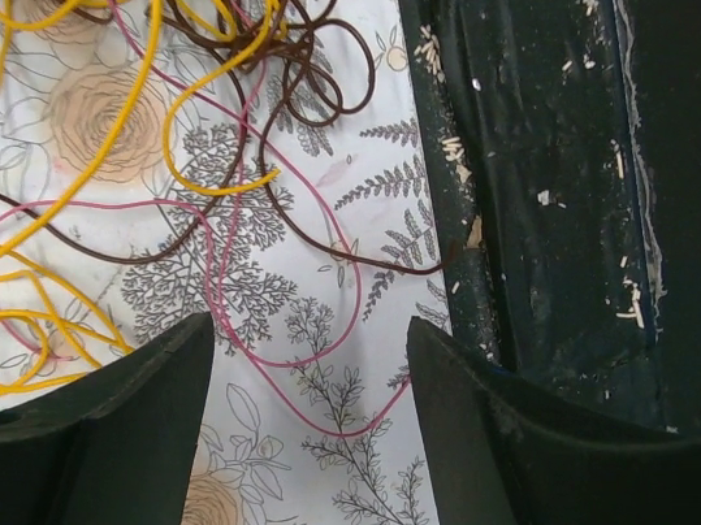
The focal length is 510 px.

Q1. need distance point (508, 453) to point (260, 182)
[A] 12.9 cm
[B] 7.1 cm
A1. [A] 12.9 cm

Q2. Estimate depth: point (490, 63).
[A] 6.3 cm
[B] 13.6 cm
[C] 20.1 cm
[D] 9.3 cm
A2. [C] 20.1 cm

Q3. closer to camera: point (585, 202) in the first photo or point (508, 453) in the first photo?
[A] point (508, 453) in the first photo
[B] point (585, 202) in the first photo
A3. [A] point (508, 453) in the first photo

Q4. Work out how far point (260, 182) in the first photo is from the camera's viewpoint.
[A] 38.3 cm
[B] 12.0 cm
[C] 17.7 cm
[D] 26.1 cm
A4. [C] 17.7 cm

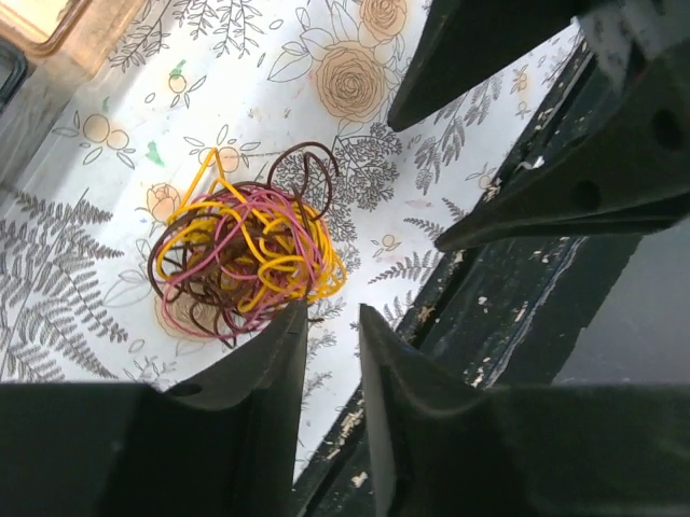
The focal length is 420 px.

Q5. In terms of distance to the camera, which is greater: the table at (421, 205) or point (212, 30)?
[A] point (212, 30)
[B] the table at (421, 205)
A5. [B] the table at (421, 205)

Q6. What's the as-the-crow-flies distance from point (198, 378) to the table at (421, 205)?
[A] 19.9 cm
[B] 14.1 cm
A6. [A] 19.9 cm

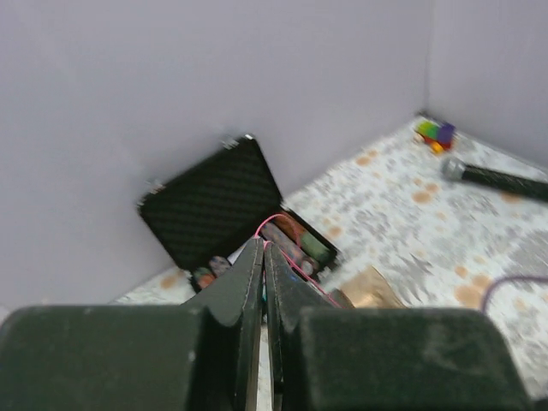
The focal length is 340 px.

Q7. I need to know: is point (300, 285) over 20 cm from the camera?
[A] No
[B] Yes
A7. [A] No

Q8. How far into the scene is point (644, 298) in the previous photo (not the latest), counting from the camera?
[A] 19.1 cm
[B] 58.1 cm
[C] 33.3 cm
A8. [C] 33.3 cm

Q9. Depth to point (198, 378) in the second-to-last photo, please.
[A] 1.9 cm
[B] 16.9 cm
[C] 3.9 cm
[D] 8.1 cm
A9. [D] 8.1 cm

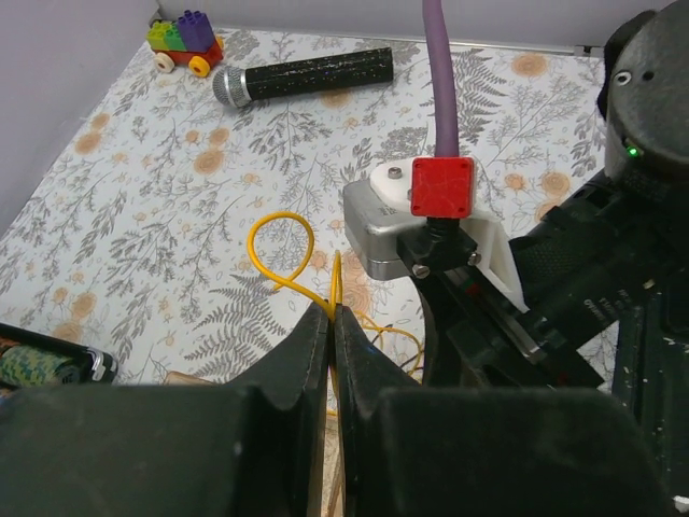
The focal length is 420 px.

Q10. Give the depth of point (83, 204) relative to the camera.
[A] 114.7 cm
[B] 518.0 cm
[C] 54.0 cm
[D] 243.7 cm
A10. [C] 54.0 cm

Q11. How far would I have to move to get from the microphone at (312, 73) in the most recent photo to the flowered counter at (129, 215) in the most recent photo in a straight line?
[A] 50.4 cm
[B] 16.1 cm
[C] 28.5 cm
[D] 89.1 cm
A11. [C] 28.5 cm

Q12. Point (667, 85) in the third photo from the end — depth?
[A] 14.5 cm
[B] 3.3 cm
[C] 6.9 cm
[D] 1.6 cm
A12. [C] 6.9 cm

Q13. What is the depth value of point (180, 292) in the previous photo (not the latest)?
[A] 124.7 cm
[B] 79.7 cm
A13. [B] 79.7 cm

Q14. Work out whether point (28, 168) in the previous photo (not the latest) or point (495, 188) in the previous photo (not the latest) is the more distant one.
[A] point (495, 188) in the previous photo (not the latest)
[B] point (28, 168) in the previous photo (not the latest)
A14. [A] point (495, 188) in the previous photo (not the latest)

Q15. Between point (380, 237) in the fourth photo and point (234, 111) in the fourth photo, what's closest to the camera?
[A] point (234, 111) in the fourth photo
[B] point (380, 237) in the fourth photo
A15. [B] point (380, 237) in the fourth photo

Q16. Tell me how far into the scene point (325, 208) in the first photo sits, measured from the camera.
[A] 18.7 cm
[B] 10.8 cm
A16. [A] 18.7 cm

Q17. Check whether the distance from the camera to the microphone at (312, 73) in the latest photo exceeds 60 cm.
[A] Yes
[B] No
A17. [B] No

